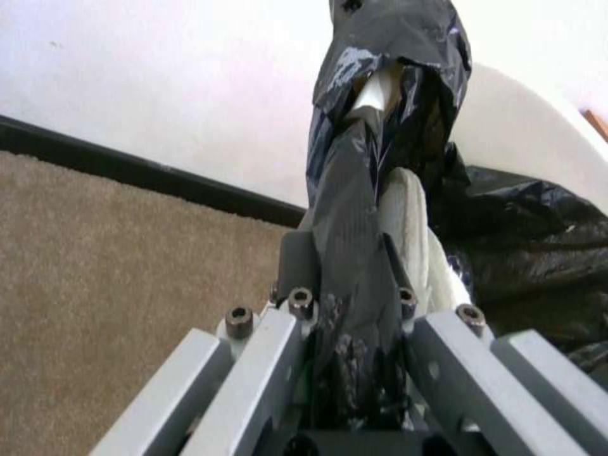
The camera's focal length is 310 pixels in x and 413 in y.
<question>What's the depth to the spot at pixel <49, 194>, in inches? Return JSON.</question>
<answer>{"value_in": 18.3}</answer>
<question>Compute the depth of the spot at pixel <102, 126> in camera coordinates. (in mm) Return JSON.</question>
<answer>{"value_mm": 454}</answer>
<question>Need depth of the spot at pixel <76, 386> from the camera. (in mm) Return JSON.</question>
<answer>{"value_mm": 396}</answer>
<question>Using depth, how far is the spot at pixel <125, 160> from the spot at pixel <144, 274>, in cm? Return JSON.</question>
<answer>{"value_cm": 14.4}</answer>
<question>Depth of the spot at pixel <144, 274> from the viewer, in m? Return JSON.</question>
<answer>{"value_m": 0.489}</answer>
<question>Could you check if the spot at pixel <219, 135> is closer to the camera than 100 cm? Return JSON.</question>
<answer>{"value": true}</answer>
